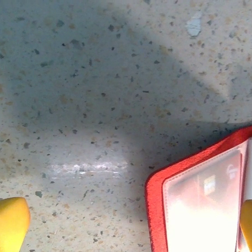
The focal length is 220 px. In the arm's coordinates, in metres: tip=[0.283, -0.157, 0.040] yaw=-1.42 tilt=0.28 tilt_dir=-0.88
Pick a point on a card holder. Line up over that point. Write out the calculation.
Card holder: at (197, 214)
Spot straight below the gripper: (121, 175)
Gap right in the image ≈ 0.048 m
Gap up in the image ≈ -0.032 m
Image right, in the arm's axes = (cos(yaw), sin(yaw)) = (cos(-1.42), sin(-1.42)) = (0.150, -0.989)
Image up, in the arm's axes = (-sin(yaw), cos(yaw)) = (0.989, 0.150)
Move = gap right × image right + gap up × image up = 0.048 × (0.150, -0.989) + (-0.032) × (0.989, 0.150) = (-0.024, -0.052) m
New position = tip + move = (0.283, -0.157) + (-0.024, -0.052) = (0.259, -0.209) m
Length of the move = √((-0.024)² + (-0.052)²) = 0.057 m
Lined up already (within 0.02 m)? 0.057 ≥ 0.02, so no
